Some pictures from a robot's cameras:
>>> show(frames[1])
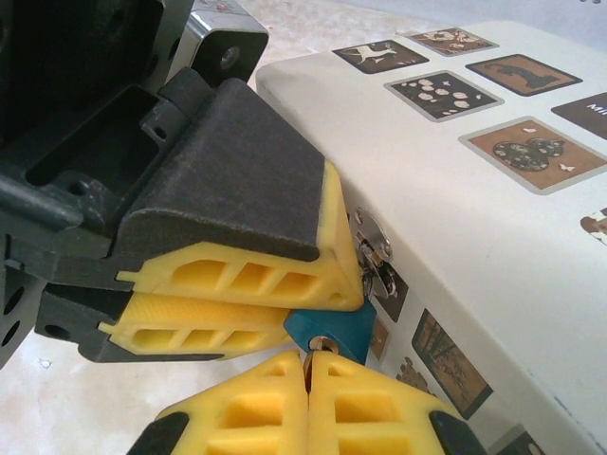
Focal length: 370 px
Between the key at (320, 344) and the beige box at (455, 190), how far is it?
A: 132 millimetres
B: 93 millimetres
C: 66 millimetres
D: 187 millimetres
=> C
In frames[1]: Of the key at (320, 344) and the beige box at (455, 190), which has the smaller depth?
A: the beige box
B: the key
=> B
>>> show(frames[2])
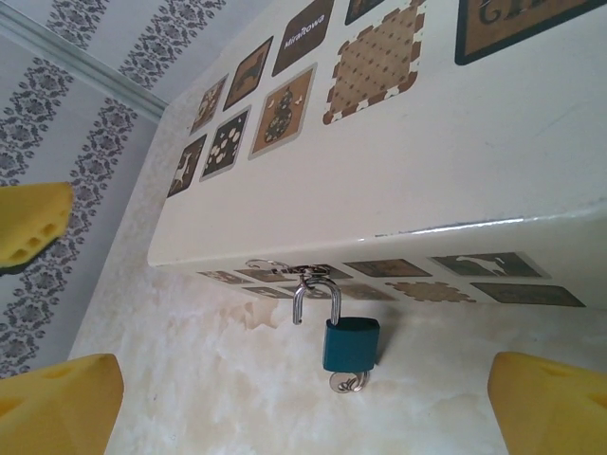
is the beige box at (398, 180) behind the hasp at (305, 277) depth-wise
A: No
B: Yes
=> A
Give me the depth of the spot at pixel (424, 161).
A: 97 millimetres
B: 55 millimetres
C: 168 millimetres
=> A
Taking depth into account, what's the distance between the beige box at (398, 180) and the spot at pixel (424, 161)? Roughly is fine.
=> 8 millimetres
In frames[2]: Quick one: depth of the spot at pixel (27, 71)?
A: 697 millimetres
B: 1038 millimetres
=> A
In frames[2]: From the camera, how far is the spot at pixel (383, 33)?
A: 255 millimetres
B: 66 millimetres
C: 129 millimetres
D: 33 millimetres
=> C
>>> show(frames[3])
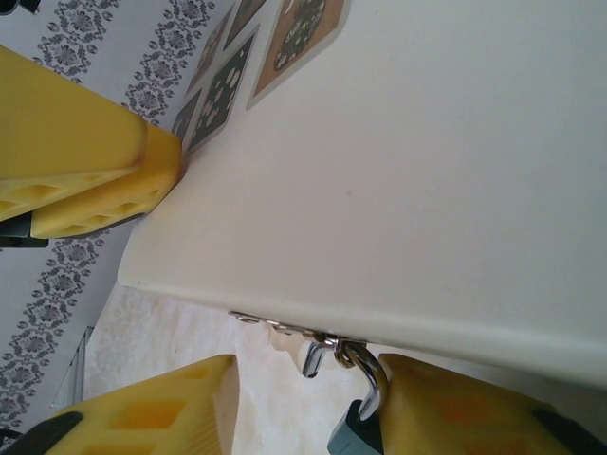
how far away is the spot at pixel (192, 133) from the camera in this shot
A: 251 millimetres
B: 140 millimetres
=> B
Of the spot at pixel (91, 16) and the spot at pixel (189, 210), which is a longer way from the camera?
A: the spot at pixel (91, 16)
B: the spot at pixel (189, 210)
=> A
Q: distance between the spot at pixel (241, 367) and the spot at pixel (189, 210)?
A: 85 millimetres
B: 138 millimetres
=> B
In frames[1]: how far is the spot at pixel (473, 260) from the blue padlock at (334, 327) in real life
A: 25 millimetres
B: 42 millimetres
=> B
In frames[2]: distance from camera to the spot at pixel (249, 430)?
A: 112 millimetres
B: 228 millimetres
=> B
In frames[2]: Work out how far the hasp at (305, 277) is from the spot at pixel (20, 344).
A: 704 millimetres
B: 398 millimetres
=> A
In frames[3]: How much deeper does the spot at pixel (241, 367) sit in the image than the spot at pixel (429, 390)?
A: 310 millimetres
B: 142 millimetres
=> B
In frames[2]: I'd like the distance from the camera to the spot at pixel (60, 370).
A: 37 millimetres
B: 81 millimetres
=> B
